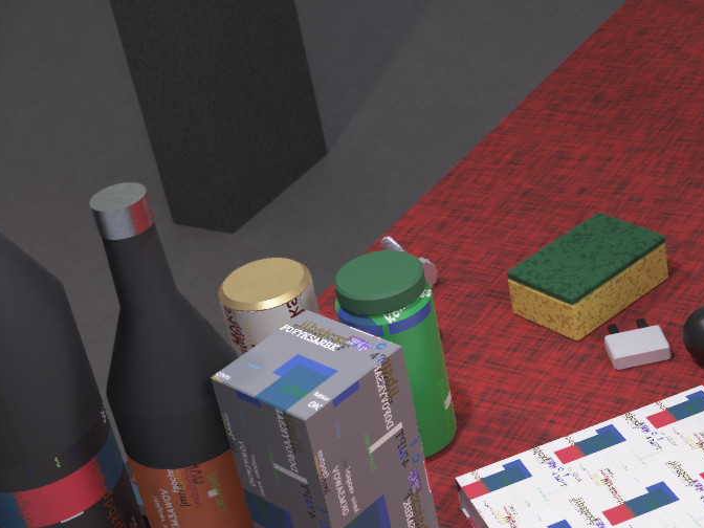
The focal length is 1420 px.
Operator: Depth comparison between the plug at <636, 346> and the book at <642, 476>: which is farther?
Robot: The plug.
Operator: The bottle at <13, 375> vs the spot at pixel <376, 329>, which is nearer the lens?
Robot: The bottle at <13, 375>.
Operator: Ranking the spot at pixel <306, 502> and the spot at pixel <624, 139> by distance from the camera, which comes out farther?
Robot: The spot at pixel <624, 139>.
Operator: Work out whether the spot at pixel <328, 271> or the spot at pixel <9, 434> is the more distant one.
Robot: The spot at pixel <328, 271>.
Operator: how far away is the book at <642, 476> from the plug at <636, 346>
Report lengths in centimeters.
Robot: 16.2 centimeters.
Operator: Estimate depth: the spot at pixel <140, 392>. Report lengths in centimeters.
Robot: 76.6 centimeters.
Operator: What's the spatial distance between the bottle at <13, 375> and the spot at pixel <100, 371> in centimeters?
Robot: 181.4 centimeters.
